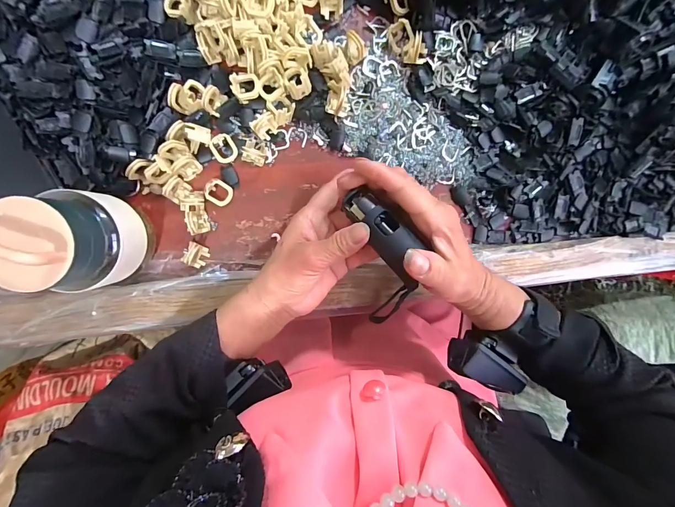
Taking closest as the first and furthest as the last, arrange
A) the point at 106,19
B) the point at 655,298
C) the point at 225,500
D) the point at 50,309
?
the point at 225,500 → the point at 106,19 → the point at 50,309 → the point at 655,298

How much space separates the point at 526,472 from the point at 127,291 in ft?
1.106

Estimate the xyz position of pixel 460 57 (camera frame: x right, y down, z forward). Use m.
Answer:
(0.121, -0.192, 0.322)

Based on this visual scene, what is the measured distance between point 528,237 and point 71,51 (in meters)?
0.448

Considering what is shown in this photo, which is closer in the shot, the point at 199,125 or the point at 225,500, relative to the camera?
the point at 225,500

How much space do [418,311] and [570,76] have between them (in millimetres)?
299

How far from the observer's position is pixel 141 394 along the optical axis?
9.56 inches

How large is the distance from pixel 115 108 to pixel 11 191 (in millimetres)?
114

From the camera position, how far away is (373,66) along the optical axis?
1.039ft

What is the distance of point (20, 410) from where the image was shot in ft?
2.046

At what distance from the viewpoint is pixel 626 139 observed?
1.053ft

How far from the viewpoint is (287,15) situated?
0.294 meters

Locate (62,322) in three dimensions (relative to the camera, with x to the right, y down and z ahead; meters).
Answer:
(-0.253, 0.064, 0.302)

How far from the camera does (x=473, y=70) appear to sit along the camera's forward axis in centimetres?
32.2

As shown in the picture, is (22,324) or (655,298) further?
(655,298)

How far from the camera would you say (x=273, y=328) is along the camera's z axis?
271 millimetres

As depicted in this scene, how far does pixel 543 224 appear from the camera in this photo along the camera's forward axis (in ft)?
1.111

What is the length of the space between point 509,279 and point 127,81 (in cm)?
40.1

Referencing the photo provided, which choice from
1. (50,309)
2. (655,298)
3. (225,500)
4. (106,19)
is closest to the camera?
(225,500)

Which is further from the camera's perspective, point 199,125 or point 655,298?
point 655,298

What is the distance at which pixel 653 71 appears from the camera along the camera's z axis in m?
0.295

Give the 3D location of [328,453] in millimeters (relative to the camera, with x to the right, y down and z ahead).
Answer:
(-5, 108, 178)

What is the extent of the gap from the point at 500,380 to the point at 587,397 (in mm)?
66
